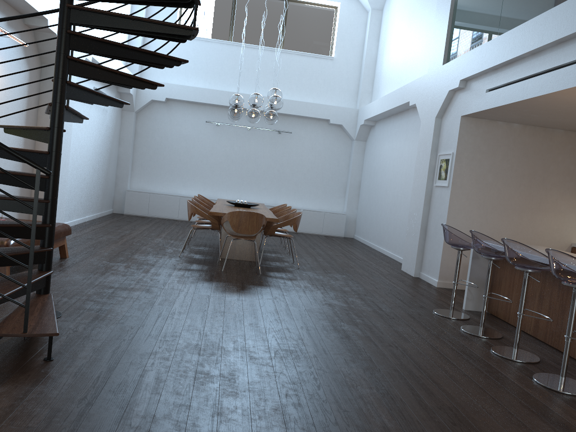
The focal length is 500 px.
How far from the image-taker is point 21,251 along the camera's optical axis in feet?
11.9

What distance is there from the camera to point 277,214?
8.96 m

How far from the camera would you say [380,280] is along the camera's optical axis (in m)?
7.33

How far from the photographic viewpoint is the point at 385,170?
438 inches

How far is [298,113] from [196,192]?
333 centimetres

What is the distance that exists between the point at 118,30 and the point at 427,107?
554 cm

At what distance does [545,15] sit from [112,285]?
5.31 meters

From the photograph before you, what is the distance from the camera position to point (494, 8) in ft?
21.1

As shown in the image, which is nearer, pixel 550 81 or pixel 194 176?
pixel 550 81

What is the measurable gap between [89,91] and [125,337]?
81.0 inches

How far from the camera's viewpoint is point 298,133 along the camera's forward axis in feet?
43.0

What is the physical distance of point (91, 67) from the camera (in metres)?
4.02

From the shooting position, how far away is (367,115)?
39.3 feet

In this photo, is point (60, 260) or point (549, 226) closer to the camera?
point (60, 260)

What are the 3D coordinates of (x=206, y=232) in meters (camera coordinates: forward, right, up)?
(10.74, -1.76, -0.35)

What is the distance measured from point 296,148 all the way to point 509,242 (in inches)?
363

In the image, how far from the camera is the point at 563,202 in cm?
744

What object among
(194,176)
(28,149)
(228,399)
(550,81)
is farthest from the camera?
(194,176)

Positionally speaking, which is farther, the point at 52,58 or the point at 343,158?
the point at 343,158

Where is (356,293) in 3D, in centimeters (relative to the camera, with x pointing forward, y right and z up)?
(619, 86, -97)

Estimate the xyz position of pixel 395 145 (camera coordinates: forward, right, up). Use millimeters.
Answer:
(10567, 2282, 1495)

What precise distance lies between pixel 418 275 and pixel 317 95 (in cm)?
666

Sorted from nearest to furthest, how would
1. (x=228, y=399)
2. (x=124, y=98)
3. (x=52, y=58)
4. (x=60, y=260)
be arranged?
1. (x=228, y=399)
2. (x=60, y=260)
3. (x=52, y=58)
4. (x=124, y=98)
